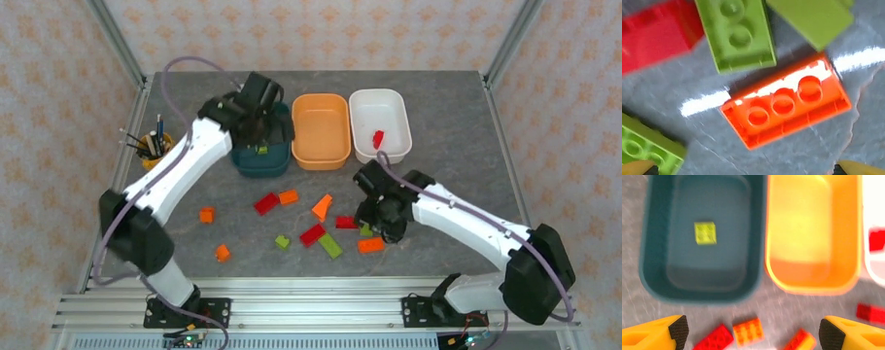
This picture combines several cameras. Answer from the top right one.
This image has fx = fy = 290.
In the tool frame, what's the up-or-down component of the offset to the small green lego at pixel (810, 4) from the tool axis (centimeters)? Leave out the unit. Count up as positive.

4.3

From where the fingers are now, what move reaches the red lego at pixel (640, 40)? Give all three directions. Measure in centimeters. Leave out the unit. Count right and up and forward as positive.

(-4.8, 2.3, 5.7)

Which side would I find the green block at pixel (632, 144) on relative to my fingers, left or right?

left

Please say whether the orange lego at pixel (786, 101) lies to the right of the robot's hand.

Yes.

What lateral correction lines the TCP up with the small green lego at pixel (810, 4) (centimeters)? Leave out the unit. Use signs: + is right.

2.6

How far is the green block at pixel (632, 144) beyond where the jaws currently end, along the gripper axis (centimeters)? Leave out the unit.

7.9

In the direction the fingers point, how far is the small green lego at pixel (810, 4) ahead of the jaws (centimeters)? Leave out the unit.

4.5

